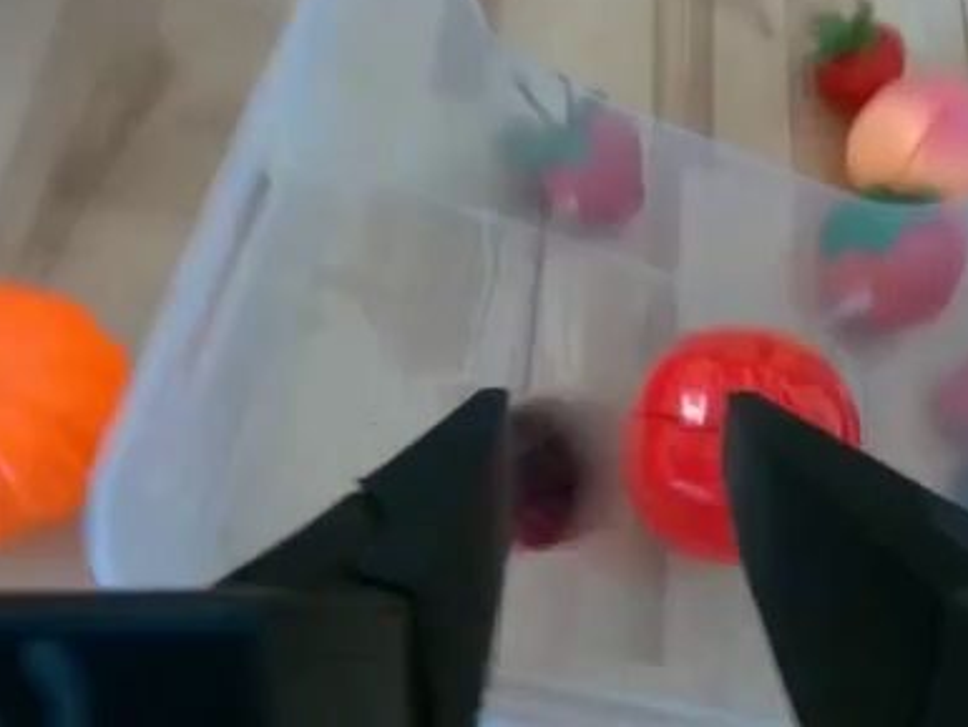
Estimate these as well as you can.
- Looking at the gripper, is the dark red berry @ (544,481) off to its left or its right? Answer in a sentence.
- Aligning the TCP with the dark red berry @ (544,481) requires a shift to the left.
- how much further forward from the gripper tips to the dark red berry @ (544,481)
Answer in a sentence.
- The approach-axis offset between the TCP and the dark red berry @ (544,481) is 0.09 m.
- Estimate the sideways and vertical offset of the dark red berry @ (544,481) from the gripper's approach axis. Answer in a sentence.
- To line the gripper up with the dark red berry @ (544,481) in its own frame, it should move 0.01 m to the left and 0.07 m down.
